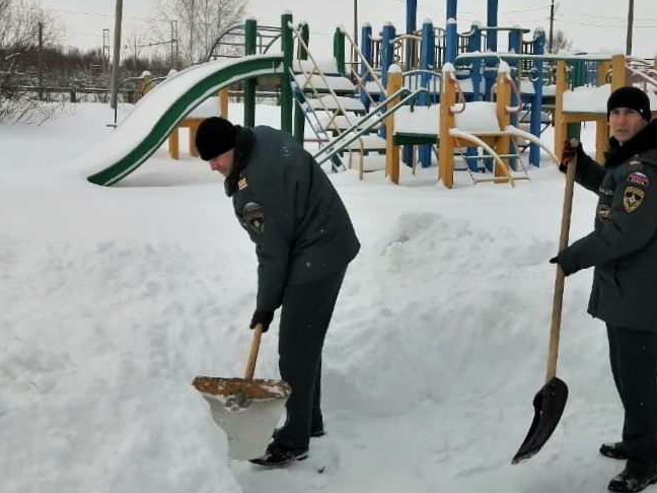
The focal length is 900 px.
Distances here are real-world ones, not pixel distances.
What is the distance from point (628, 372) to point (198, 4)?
107ft

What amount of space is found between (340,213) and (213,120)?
0.70 metres

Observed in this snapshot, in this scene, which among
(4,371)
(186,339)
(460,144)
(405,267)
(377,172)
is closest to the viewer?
(4,371)

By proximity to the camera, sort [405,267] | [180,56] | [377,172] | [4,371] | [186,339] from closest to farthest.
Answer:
[4,371] → [186,339] → [405,267] → [377,172] → [180,56]

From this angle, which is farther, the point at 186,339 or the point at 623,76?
the point at 623,76

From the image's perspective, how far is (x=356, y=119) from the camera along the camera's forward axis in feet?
44.1

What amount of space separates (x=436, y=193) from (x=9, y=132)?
482 inches

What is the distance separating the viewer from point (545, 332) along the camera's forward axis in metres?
4.90

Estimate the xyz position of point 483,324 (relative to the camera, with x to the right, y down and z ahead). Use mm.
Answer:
(858, 429, 4994)

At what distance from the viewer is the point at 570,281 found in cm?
514

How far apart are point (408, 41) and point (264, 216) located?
1264 cm

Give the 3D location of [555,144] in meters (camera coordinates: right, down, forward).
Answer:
(3.57, -1.61, 14.12)

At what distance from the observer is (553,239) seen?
18.9ft

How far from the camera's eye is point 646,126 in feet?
11.7

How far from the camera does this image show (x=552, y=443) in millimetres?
4148

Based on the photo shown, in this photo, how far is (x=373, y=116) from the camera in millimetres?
11579

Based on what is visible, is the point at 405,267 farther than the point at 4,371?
Yes

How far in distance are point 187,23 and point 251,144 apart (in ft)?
104

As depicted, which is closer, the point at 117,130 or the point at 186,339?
the point at 186,339

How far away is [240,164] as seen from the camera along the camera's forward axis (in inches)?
146

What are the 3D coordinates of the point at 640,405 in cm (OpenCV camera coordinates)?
(125, 63, 360)

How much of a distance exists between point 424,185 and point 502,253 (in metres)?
5.84

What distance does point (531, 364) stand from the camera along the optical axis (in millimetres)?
4797
